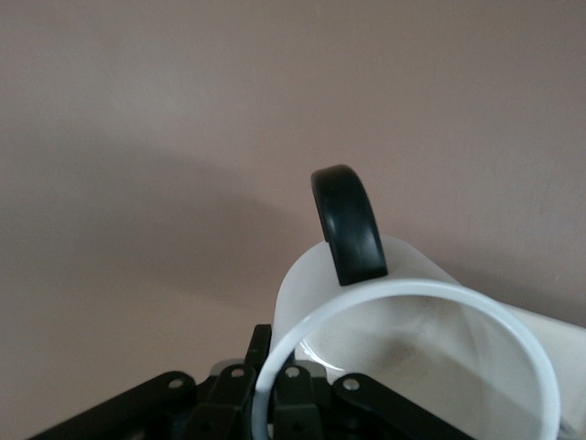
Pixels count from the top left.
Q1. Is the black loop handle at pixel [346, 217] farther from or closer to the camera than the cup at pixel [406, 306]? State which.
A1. closer

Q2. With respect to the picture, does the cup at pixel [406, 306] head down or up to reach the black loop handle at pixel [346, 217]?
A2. up

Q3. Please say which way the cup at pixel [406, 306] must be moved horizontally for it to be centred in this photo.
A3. left

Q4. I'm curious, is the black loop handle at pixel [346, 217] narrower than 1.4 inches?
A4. Yes

